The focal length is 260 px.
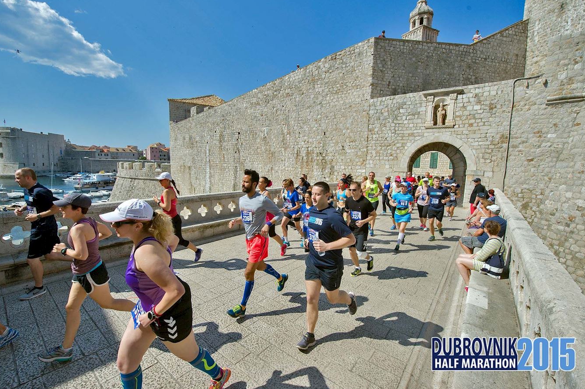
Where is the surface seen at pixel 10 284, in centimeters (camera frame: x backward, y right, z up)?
(-387, -428, -136)

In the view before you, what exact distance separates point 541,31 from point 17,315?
80.9ft

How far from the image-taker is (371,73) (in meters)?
14.7

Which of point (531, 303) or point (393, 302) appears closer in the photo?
point (531, 303)

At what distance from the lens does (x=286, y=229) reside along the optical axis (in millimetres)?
6133

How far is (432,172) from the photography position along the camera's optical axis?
83.7 ft

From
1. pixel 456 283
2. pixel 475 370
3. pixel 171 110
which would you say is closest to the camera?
pixel 475 370

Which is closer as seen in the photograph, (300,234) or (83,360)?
(83,360)

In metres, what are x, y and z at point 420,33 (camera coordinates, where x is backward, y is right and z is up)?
(-26.90, 13.22, 16.70)

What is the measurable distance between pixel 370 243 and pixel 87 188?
2679 inches

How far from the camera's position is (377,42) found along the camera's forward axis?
1448 cm

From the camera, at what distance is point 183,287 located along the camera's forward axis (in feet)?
6.05

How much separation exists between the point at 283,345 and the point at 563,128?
13016mm

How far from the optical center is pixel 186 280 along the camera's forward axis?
4404 mm

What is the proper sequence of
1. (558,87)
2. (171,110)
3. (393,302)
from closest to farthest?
(393,302)
(558,87)
(171,110)

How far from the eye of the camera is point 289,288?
166 inches

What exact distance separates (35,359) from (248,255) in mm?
2337

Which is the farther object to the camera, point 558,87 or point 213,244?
point 558,87

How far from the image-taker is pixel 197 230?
6562mm

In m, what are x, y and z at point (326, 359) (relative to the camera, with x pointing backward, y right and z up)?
(-2.68, 0.34, -1.67)

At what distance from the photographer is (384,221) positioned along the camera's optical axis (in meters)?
9.50

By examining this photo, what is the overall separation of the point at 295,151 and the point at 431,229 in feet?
43.9

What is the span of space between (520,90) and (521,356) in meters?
12.8
